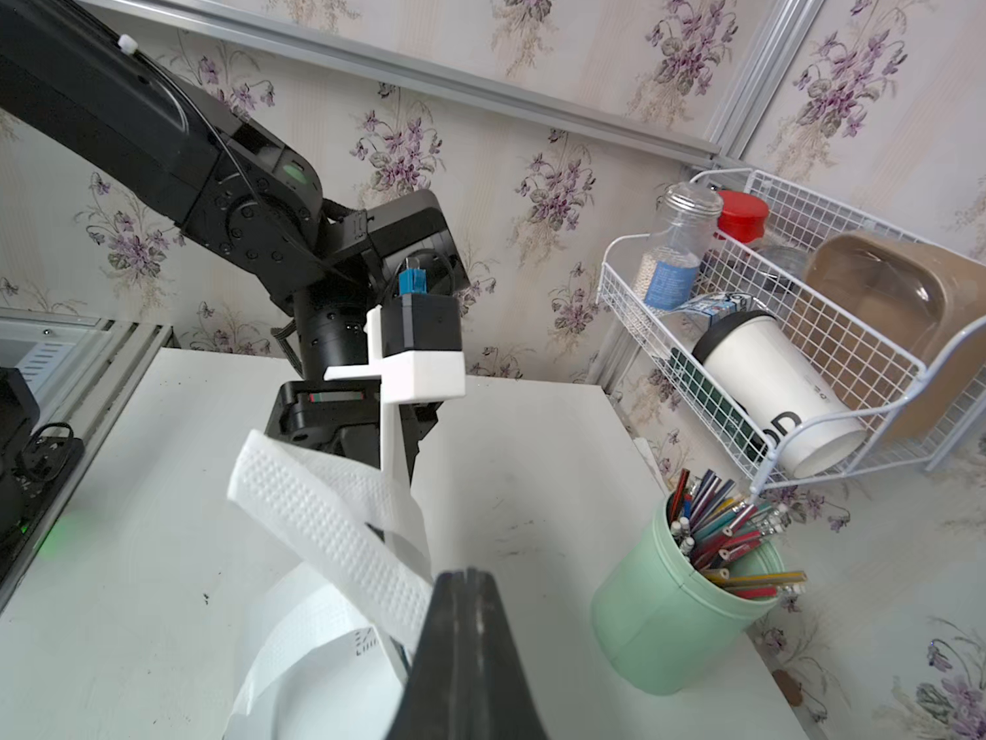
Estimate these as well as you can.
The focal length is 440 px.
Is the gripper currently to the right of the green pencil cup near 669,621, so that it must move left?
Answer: Nope.
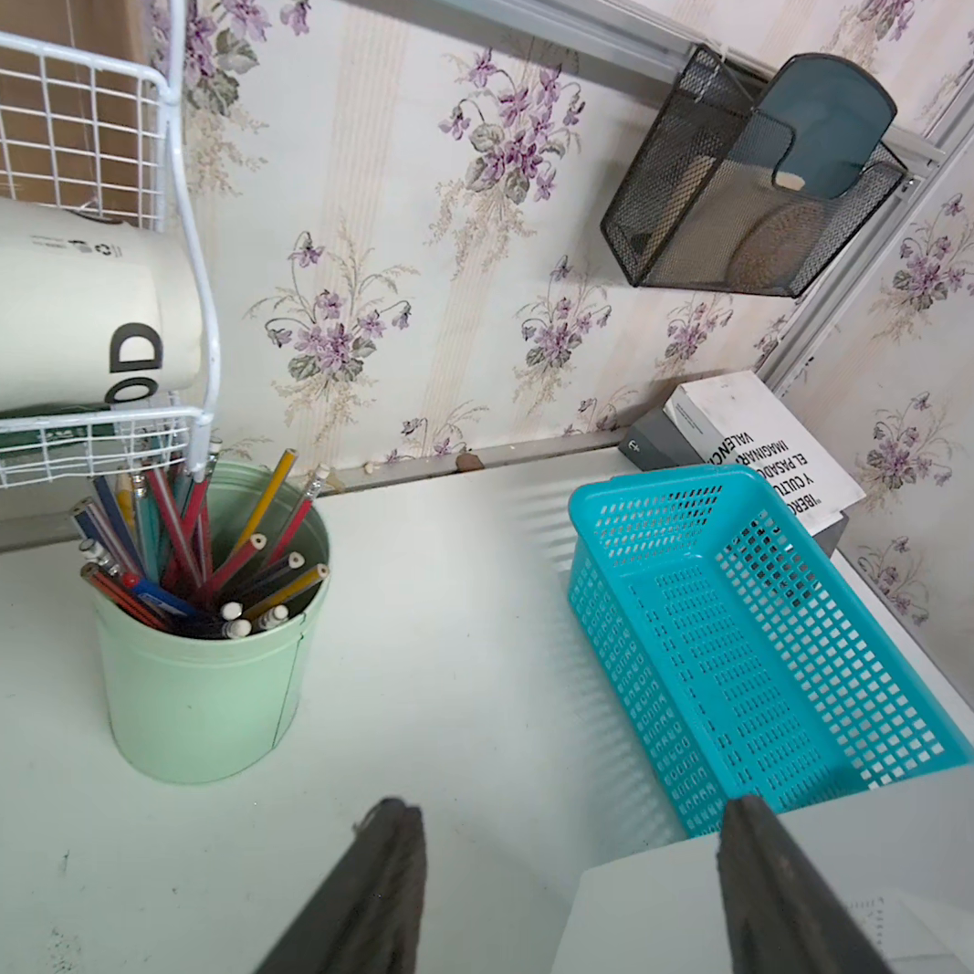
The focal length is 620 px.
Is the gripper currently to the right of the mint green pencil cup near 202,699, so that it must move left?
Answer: Yep.
